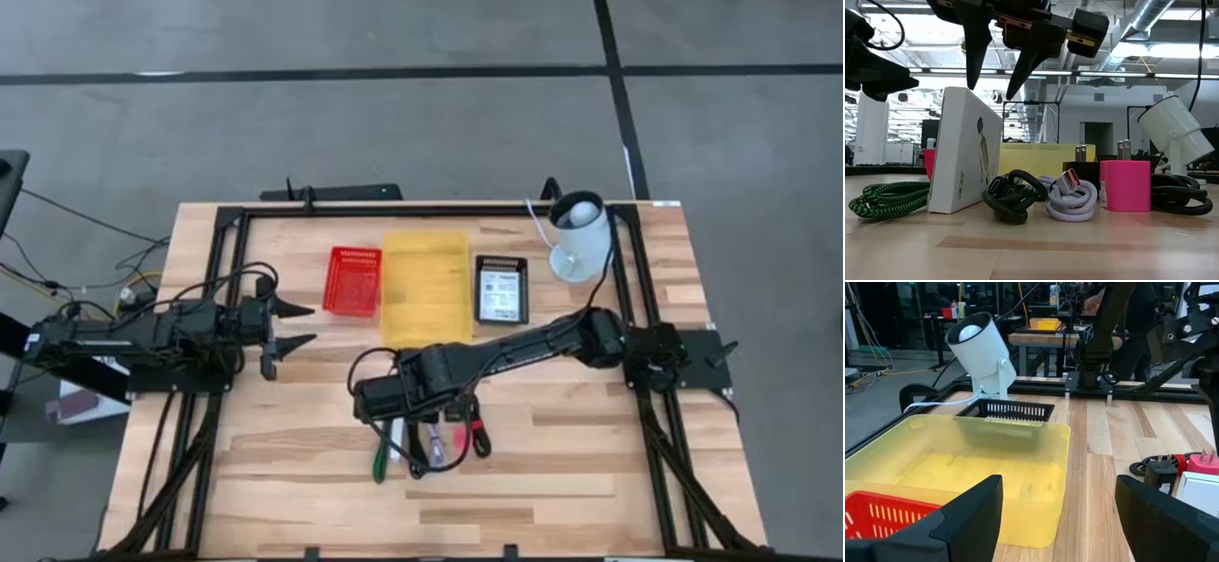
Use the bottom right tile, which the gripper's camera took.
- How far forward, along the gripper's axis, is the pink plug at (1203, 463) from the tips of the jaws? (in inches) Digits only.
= 9.7
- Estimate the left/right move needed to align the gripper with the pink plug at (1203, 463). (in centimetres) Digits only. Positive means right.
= +21.5
